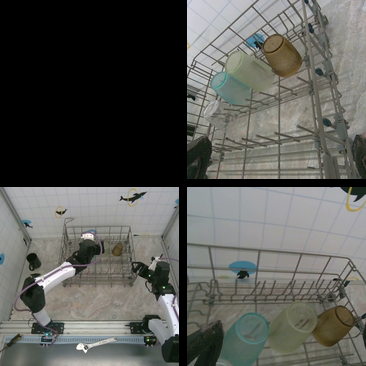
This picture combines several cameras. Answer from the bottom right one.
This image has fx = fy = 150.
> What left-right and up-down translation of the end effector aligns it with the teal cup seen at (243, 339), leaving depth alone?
left by 73 mm, down by 109 mm
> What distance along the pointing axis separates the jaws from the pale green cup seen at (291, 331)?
~108 mm
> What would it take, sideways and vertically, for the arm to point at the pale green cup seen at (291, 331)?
left by 3 mm, down by 124 mm
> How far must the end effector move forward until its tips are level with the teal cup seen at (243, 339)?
~78 mm
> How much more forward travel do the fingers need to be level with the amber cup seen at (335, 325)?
~148 mm
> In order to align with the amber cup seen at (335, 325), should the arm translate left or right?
right
